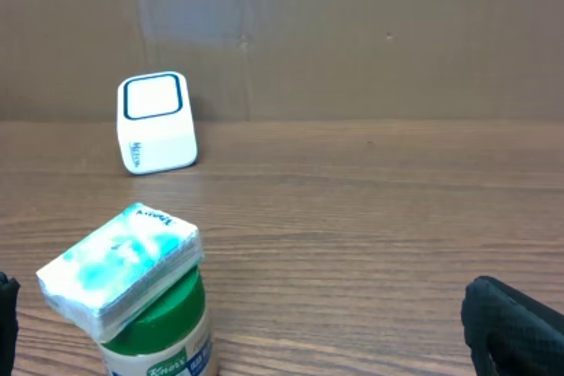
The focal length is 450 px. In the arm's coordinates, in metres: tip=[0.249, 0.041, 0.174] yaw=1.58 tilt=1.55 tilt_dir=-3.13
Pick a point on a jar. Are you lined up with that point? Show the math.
Jar: pixel (159, 353)
Spot straight below the gripper: below the picture
Gap right in the picture ≈ -0.061 m
Gap up in the picture ≈ 0.090 m
Picture right, in the arm's axes = (cos(yaw), sin(yaw)) = (cos(1.58), sin(1.58)) = (-0.009, 1.000)
Picture up, in the arm's axes = (-sin(yaw), cos(yaw)) = (-1.000, -0.009)
Move = gap right × picture right + gap up × picture up = -0.061 × (-0.009, 1.000) + 0.090 × (-1.000, -0.009) = (-0.089, -0.062) m
New position = tip + move = (0.249, 0.041) + (-0.089, -0.062) = (0.160, -0.021) m
Distance to move = √((-0.089)² + (-0.062)²) = 0.108 m
Lined up (within 0.02 m)? 0.108 ≥ 0.02, so no
